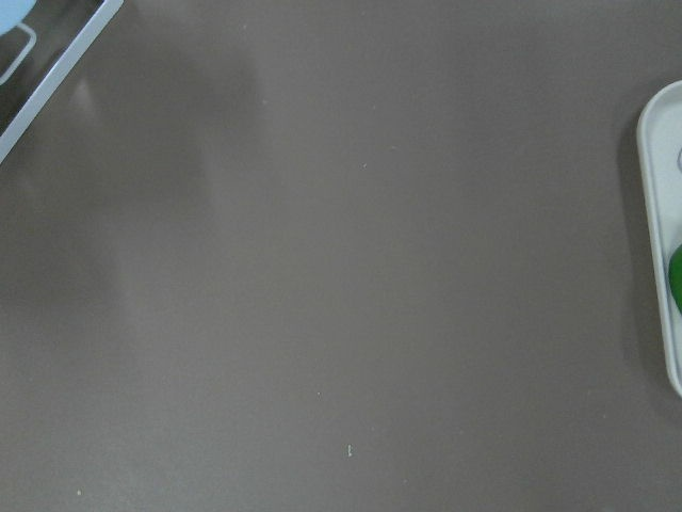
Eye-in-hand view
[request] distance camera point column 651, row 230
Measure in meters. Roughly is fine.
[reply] 0.32m.
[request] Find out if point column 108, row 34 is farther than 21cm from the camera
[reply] Yes.
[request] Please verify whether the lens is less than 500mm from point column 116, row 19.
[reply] Yes.
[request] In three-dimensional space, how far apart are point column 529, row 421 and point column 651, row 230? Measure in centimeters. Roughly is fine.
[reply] 15cm.
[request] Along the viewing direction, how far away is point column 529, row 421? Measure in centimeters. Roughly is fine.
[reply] 33cm.
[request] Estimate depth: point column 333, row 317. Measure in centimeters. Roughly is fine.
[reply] 33cm.
